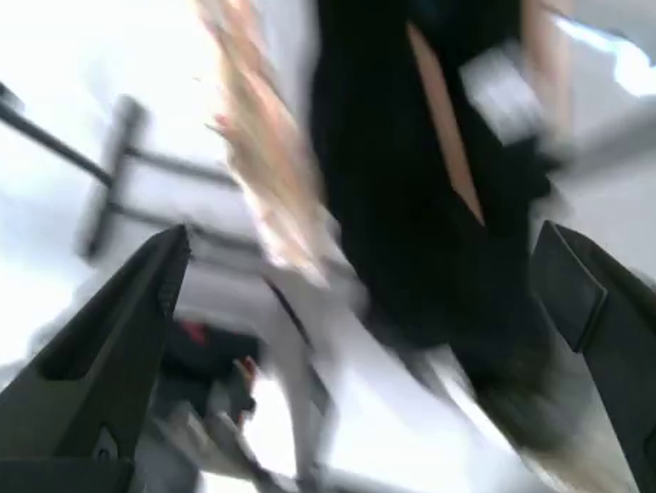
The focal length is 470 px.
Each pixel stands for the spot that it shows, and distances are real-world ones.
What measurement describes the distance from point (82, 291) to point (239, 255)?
0.391 meters

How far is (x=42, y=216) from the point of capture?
1.151 meters

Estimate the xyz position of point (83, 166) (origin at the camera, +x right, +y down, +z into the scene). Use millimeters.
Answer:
(-528, -174, 998)

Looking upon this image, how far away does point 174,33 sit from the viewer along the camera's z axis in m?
1.212

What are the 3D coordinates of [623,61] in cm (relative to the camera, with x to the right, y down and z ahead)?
(82.0, -51.4, 128.3)

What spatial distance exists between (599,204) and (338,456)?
0.961 metres

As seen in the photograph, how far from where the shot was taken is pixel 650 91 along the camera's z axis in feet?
4.228

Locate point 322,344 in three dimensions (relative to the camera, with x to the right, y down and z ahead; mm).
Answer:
(-16, 244, 1163)

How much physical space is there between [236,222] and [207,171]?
14.8 cm

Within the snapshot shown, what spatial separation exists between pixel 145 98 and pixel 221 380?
74.3 centimetres

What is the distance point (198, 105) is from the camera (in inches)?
47.28

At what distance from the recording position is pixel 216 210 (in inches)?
46.52

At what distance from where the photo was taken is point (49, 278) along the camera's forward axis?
113.6 centimetres

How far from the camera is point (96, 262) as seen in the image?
3.763 feet

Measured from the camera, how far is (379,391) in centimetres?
114.6

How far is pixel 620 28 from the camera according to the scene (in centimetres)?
124.2

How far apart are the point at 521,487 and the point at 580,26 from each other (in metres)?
1.226

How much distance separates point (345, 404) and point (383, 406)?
0.313ft

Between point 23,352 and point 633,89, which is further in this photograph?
point 633,89
